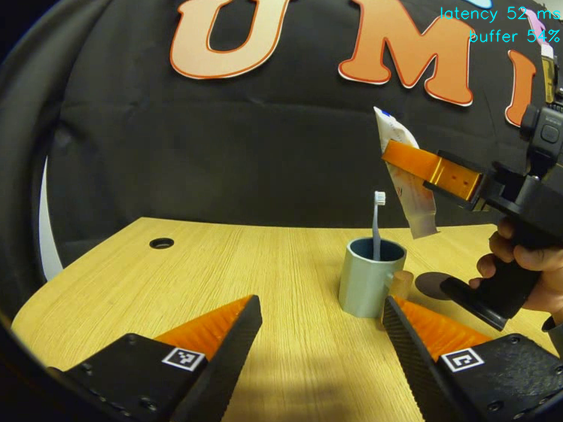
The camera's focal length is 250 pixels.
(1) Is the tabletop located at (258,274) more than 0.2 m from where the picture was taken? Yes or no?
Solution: yes
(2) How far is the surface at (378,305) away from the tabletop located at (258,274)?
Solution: 0.20 m
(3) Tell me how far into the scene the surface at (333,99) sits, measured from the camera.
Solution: 0.45 m
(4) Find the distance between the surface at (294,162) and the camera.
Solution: 0.52 m
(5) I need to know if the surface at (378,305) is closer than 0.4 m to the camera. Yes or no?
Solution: yes
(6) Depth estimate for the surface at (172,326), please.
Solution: 0.25 m
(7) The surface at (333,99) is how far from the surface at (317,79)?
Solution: 0.06 m
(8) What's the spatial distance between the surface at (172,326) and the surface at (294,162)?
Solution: 0.43 m
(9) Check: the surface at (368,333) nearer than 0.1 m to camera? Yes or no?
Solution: no
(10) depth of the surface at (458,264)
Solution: 0.38 m
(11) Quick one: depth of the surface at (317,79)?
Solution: 0.43 m
